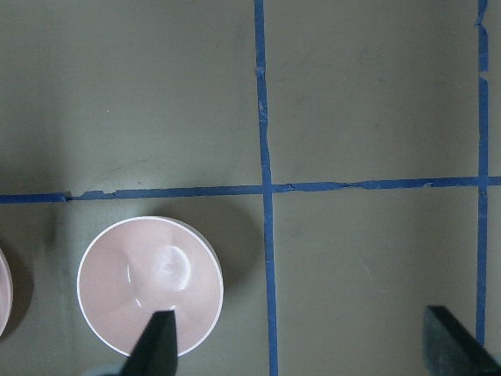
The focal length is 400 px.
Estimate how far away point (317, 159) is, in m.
0.445
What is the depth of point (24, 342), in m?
0.486
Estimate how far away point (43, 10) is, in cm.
44.5
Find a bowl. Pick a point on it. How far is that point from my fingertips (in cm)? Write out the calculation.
Where the fingertips would meet: at (297, 320), depth ≈ 16.0 cm
Bowl: at (147, 265), depth ≈ 46.7 cm
Forward = object depth − fingertip depth = 46.7 − 16.0 = 30.7 cm
Right of the fingertips ≈ -15.3 cm
Down from the fingertips ≈ 5.2 cm
Straight-line distance = √(forward² + right² + down²) = √(30.7² + (-15.3)² + 5.2²) = 34.7 cm
